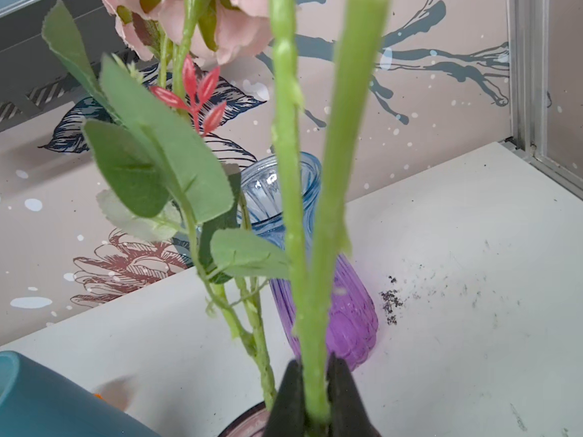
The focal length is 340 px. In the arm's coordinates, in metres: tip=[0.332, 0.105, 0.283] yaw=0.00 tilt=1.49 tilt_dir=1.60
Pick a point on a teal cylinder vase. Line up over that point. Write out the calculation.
Teal cylinder vase: at (12, 426)
Spot straight below the gripper: below the image
Error right in the image: about -0.225 m
Error up in the image: about 0.052 m
Image right, in the arm's axes = (cos(yaw), sin(yaw)) = (cos(0.00), sin(0.00)) = (1.000, 0.000)
Image up, in the arm's axes = (-sin(yaw), cos(yaw)) = (0.000, 1.000)
Move = error right * image right + error up * image up = -0.225 * (1.000, 0.000) + 0.052 * (0.000, 1.000) = (-0.225, 0.052) m
New position = tip + move = (0.332, 0.105) + (-0.225, 0.052) = (0.107, 0.157) m
Distance to move = sqrt((-0.225)^2 + 0.052^2) = 0.231 m
Already lined up (within 0.02 m)? 0.231 >= 0.02, so no
